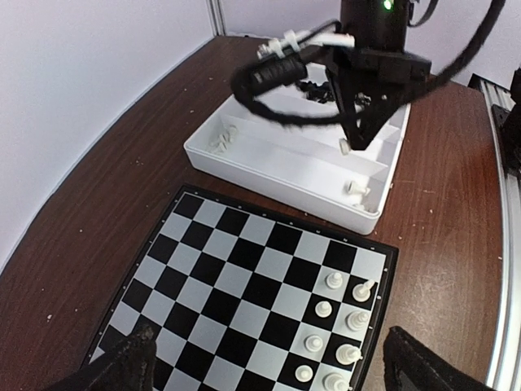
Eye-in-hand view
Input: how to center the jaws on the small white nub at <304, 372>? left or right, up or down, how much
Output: 3.2 cm right, 14.2 cm down
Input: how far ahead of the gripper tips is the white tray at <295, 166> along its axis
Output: 29.3 cm
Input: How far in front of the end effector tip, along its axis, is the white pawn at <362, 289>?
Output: 11.8 cm
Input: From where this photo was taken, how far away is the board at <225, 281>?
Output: 27.6 cm
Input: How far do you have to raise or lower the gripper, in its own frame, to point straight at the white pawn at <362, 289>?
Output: 8.2 cm down
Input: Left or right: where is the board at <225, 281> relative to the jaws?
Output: left
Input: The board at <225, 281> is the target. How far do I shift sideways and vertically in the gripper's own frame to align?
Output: 4.7 cm left, 10.2 cm down
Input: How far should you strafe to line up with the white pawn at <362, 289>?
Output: 8.5 cm right
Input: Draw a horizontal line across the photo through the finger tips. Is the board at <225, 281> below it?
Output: no
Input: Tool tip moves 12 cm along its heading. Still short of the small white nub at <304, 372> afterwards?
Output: no
